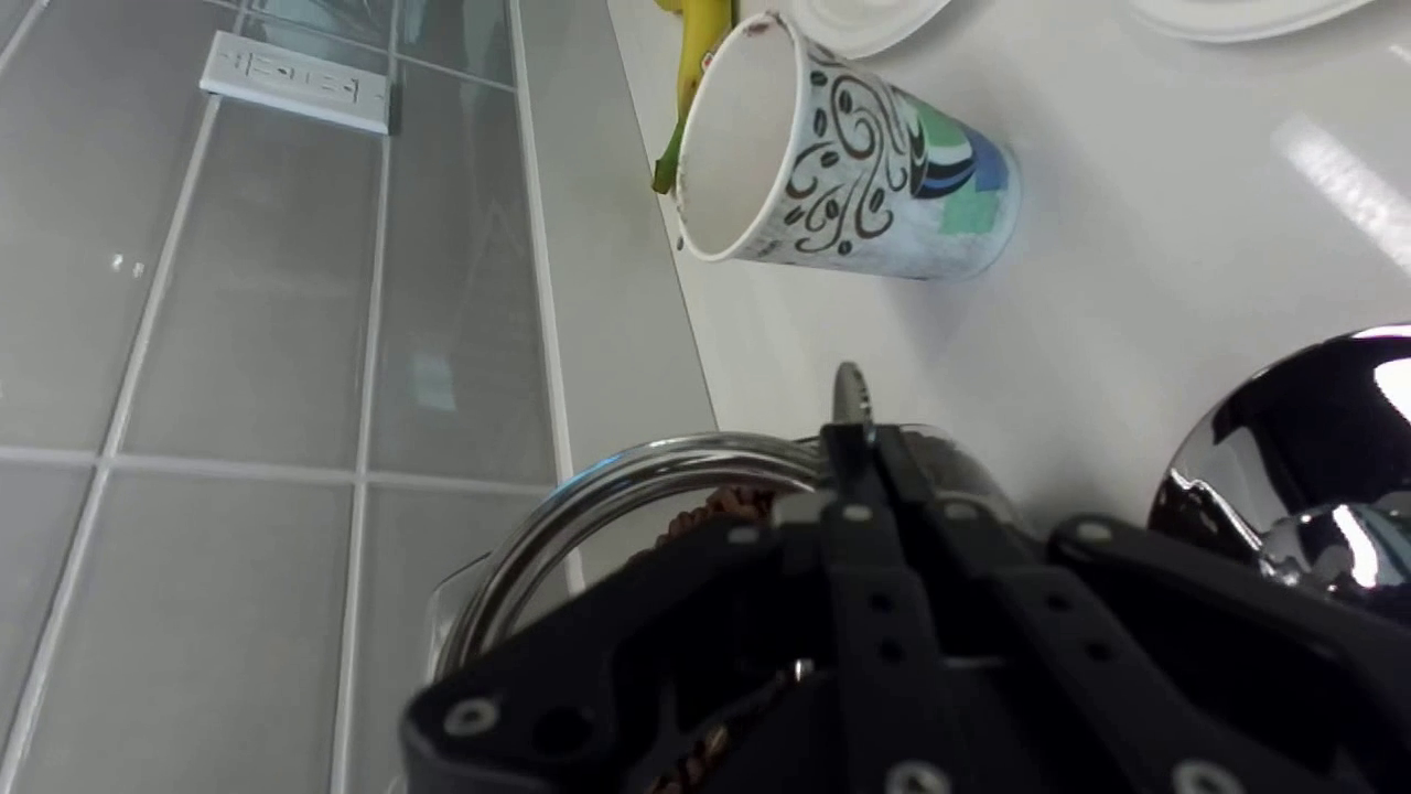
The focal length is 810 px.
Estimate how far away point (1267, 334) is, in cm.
22.9
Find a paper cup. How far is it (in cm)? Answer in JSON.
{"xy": [835, 178], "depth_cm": 26.6}
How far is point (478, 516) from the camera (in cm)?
41.3
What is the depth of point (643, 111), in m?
0.71
